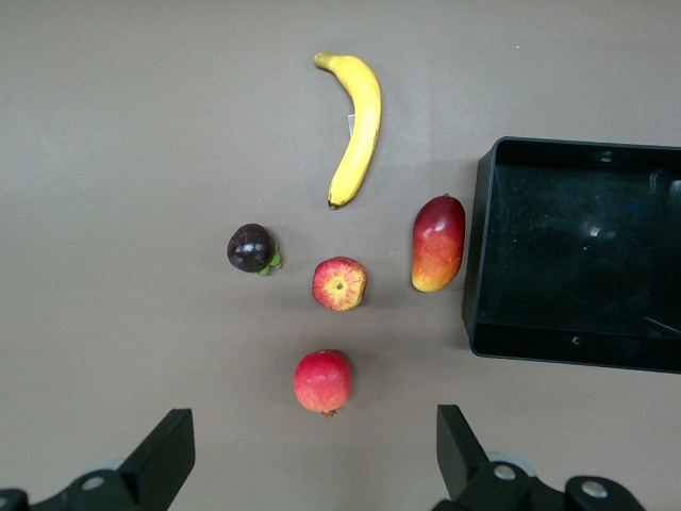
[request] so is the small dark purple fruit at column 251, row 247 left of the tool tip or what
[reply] Yes
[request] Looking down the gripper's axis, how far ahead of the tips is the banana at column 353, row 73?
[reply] 34.8 cm
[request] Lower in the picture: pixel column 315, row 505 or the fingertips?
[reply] Pixel column 315, row 505
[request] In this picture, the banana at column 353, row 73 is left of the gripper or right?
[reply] Right
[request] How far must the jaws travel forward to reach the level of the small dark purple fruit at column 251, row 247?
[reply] 34.6 cm
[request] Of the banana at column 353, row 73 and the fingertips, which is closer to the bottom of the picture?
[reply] The fingertips
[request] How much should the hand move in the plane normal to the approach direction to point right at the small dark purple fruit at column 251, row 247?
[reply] Left 10.3 cm / up 4.7 cm
